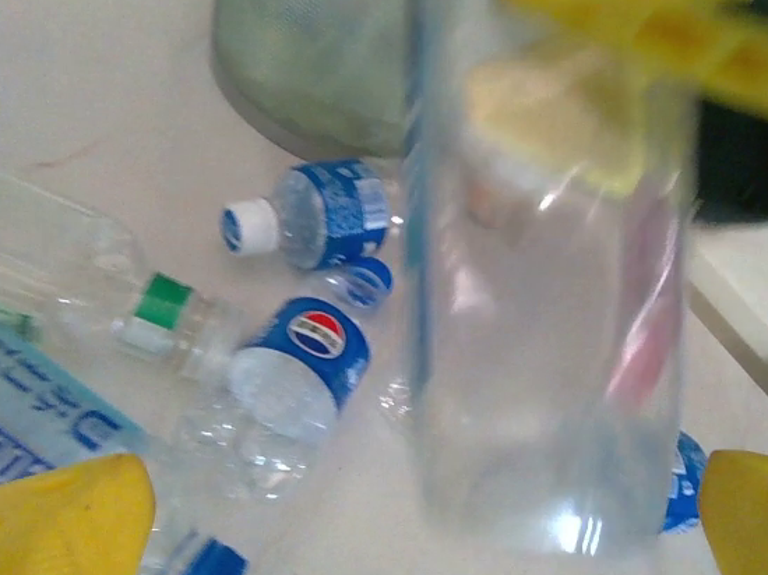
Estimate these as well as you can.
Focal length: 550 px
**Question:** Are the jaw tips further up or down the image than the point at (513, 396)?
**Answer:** down

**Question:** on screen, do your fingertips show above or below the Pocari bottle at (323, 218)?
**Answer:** below

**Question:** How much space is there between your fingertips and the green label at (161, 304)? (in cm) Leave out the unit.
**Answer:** 19.5

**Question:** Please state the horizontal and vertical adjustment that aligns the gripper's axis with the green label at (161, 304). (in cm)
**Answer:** left 11.8 / down 4.7

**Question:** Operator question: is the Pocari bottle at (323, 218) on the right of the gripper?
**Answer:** no

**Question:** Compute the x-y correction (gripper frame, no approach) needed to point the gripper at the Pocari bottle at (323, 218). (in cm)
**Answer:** left 5.5 / down 3.2

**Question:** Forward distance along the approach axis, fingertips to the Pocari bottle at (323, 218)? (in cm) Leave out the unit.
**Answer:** 22.2

